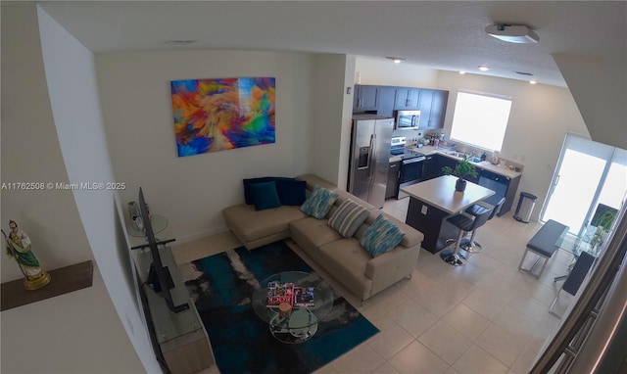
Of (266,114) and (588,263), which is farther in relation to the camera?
(266,114)

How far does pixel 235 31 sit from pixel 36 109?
1.08m

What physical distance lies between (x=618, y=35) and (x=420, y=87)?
247 inches

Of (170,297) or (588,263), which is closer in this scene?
(170,297)

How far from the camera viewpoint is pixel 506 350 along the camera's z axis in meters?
3.17

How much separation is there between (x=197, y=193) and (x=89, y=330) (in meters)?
3.22

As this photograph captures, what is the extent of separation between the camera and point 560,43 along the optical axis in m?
1.20

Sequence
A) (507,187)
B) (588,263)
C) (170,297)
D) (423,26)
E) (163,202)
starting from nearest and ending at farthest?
(423,26)
(170,297)
(588,263)
(163,202)
(507,187)

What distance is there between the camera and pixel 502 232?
17.8 feet

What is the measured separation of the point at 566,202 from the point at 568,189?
0.24 meters

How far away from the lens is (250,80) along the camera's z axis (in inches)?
176

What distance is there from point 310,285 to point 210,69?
310 centimetres

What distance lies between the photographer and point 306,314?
3.01 m

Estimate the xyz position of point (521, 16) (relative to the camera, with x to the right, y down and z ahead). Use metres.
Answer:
(0.61, -0.50, 0.89)

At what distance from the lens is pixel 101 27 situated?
1519 mm

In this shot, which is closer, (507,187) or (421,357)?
(421,357)

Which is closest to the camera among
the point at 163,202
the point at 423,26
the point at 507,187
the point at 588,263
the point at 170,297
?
the point at 423,26

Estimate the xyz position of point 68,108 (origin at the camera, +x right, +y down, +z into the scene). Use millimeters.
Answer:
(-1172, -377, 1460)

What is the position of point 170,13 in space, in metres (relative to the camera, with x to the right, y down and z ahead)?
(-0.53, -0.65, 1.14)

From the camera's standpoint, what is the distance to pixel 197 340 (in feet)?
8.71

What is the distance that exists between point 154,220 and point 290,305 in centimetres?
214

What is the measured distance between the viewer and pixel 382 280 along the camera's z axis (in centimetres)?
360

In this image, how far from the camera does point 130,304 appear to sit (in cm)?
205
